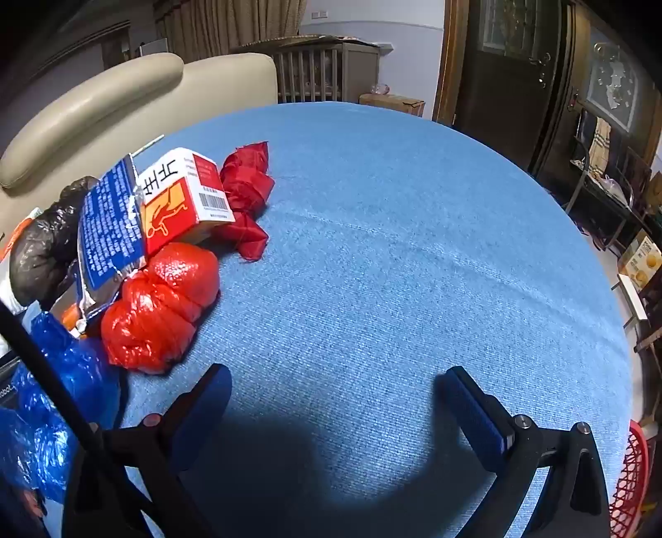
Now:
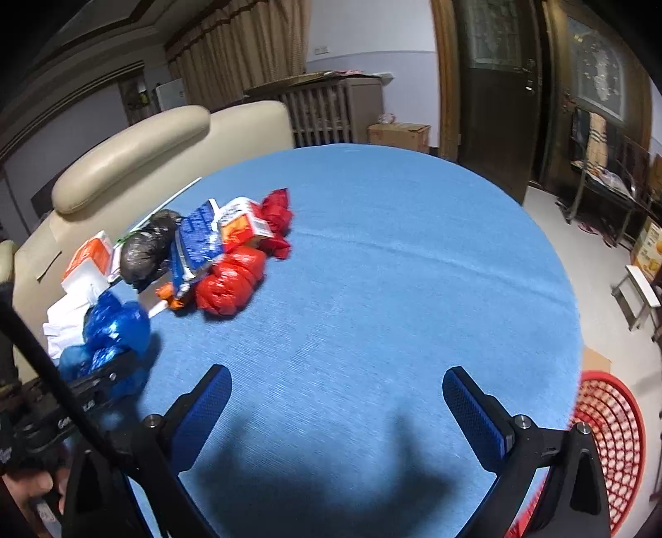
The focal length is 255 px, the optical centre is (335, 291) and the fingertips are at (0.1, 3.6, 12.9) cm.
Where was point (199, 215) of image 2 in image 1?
[108, 185]
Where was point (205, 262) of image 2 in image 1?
[112, 276]
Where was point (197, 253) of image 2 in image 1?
[100, 258]
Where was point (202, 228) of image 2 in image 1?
[109, 209]
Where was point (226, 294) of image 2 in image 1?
[138, 345]
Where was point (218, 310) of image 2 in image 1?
[134, 369]
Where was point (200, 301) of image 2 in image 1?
[108, 351]
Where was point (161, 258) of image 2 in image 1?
[68, 259]
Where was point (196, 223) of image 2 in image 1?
[103, 200]
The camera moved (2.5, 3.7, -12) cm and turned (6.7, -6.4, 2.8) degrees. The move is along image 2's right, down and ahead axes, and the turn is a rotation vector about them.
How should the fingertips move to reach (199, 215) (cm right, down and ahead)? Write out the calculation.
Match in image 1: (108, 185)
Lens distortion: too large to triangulate
Depth by eye ≈ 22.4 cm
Right of the camera ≈ -13.7 cm
Down from the camera ≈ -7.7 cm
From the fingertips = (right, down, depth) - fingertips = (-13.7, -7.7, 22.4) - (0.1, 3.6, 12.9) = (-13.8, -11.3, 9.5) cm
If I closed now, would that point be between the fingertips? no
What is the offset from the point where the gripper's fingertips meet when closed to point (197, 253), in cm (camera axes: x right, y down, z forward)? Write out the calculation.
Match in image 1: (100, 258)
Lens distortion: too large to triangulate
Depth by eye ≈ 21.8 cm
Right of the camera ≈ -13.3 cm
Down from the camera ≈ -3.6 cm
From the fingertips = (right, down, depth) - fingertips = (-13.3, -3.6, 21.8) - (0.1, 3.6, 12.9) = (-13.4, -7.2, 8.9) cm
If I closed now, would that point be between the fingertips? no
